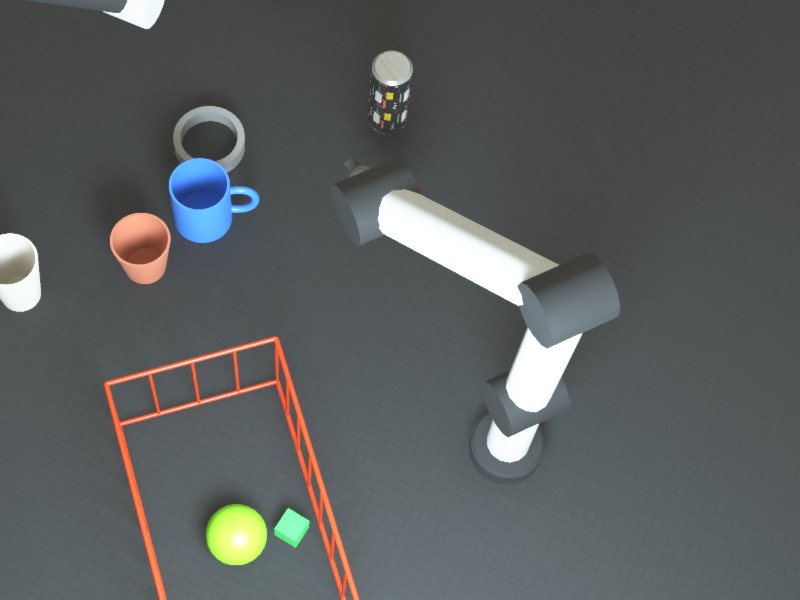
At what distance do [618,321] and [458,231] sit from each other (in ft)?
1.74

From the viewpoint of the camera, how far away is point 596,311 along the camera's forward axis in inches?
59.30

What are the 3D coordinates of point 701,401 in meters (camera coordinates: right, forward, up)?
(0.385, 2.014, -0.130)

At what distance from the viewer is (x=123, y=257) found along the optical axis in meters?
2.02

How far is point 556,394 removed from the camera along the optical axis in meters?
1.77

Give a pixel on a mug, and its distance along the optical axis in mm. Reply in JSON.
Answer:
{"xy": [205, 200], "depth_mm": 2082}

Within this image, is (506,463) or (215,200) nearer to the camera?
(506,463)

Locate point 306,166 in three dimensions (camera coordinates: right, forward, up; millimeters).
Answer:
(-125, 2116, 179)

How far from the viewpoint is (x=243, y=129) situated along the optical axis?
2106 mm

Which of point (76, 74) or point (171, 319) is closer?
point (171, 319)

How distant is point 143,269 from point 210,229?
0.11 metres

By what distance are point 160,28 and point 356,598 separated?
88.7 cm

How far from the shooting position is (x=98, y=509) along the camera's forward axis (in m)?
1.91

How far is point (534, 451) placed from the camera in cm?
193.6

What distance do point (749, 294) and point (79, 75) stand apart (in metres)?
0.95

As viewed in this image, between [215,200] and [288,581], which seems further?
[215,200]

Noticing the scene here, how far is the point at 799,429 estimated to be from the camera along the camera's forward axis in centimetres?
200.6

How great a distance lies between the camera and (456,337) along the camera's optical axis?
6.656 feet
